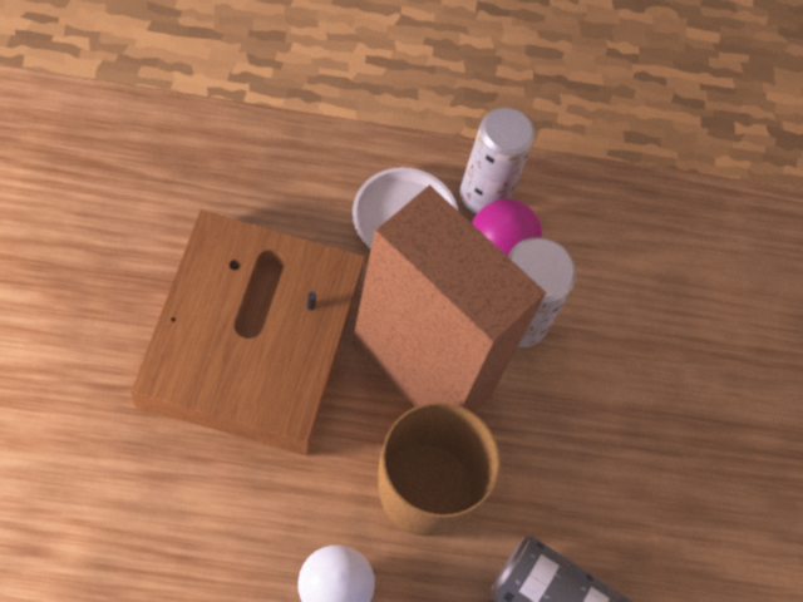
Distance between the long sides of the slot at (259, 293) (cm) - 2.7 centimeters
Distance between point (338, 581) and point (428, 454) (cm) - 17.0 centimeters
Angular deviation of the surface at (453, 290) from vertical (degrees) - 90 degrees
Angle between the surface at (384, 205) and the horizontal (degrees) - 0 degrees
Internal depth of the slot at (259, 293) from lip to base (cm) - 2.2 centimeters
